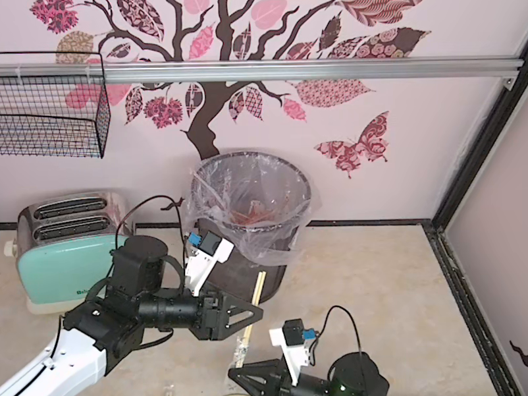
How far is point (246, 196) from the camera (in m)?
1.07
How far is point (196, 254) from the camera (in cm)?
66.2
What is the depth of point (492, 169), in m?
1.09
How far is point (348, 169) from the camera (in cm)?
118.0
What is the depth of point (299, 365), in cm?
71.5
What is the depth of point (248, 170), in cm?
101.6
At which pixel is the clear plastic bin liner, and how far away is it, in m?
(261, 201), 1.070 m
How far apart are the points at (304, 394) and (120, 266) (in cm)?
33.5
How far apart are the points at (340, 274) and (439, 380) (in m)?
0.32
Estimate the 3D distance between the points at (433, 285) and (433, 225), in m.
0.23
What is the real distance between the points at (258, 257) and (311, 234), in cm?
37.1
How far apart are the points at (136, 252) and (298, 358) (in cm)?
29.1
